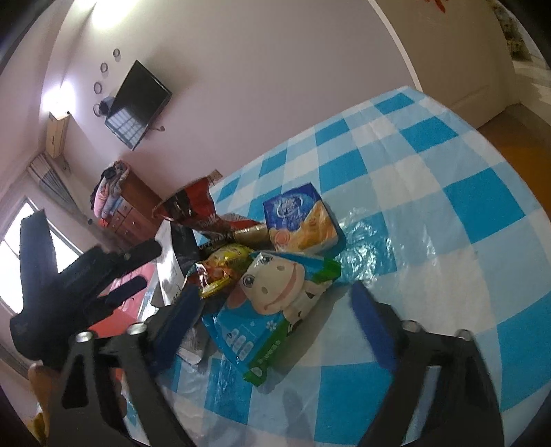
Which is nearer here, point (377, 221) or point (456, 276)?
point (456, 276)

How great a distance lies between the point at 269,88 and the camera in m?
1.101

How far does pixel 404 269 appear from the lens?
4.85 inches

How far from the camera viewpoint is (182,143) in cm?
148.3

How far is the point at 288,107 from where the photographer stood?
1.190 m

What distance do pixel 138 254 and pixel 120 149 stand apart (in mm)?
2147

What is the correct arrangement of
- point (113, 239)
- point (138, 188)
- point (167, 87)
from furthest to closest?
point (113, 239)
point (138, 188)
point (167, 87)

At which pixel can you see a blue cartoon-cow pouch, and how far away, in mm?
(272, 296), 141 mm

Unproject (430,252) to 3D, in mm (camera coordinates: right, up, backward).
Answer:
(104, -17, -116)

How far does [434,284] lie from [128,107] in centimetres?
188.5

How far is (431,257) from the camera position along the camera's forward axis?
11.4 cm

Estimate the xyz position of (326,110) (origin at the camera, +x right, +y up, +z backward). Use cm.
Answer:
(30.6, 73.8, -116.2)

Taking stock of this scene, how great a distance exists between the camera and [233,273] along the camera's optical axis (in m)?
0.149

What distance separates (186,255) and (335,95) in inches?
50.61

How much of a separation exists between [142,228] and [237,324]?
232.2 cm

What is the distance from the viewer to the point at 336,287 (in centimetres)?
14.9

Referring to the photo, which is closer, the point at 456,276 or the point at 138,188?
the point at 456,276

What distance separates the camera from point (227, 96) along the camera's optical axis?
1163 mm
